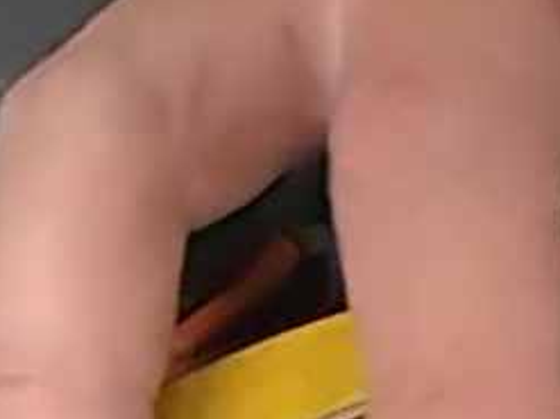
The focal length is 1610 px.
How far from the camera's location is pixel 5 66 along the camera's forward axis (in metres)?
0.282

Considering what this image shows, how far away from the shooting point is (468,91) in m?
0.161

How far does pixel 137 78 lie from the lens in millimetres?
170

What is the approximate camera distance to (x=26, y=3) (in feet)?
0.957

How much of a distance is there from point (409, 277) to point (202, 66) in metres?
0.036

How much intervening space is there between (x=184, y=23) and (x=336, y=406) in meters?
0.045

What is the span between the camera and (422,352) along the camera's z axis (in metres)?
0.155

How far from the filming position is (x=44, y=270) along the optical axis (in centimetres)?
16.2

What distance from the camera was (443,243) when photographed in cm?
15.5

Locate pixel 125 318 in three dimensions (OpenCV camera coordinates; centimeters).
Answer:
(-1.6, 1.1, 16.2)

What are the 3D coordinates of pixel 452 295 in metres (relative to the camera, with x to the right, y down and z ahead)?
(0.016, 0.008, 0.155)

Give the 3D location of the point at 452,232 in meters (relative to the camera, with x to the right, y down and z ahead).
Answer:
(0.016, 0.002, 0.156)

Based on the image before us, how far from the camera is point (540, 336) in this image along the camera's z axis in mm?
155

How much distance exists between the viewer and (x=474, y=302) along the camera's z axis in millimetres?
154
